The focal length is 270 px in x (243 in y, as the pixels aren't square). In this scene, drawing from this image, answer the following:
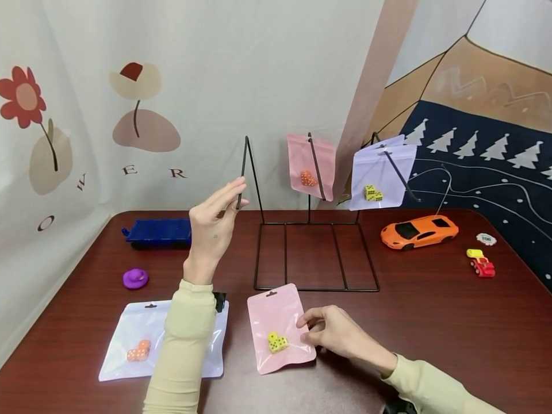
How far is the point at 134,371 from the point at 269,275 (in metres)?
0.29

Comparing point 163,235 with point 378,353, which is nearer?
point 378,353

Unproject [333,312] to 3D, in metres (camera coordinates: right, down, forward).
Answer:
(0.091, 0.184, 0.430)

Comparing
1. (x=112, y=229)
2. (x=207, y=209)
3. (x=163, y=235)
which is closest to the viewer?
(x=207, y=209)

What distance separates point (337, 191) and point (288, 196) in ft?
0.42

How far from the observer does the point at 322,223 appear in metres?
0.70

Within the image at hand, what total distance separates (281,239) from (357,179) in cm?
26.6

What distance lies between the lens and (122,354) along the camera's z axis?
0.45m

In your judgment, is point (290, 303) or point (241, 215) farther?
point (241, 215)

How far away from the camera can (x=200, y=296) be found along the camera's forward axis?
371 millimetres

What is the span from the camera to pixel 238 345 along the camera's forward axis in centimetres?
47.6

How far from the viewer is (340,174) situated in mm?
658

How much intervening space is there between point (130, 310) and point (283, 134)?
1.622 feet

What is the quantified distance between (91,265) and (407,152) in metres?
0.70

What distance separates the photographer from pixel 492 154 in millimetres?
609

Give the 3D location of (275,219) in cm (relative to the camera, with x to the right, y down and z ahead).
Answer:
(-0.1, 3.6, 70.8)

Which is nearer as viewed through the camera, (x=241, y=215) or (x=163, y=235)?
(x=163, y=235)

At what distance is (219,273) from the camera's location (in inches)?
23.34

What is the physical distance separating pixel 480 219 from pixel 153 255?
2.673 ft

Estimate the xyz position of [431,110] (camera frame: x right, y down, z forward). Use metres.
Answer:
(0.311, -0.214, 0.549)

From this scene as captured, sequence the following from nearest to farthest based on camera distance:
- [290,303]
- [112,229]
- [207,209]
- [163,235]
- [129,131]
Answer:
[207,209], [290,303], [129,131], [163,235], [112,229]

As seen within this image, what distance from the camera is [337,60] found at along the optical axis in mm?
462

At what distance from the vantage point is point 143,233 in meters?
0.64
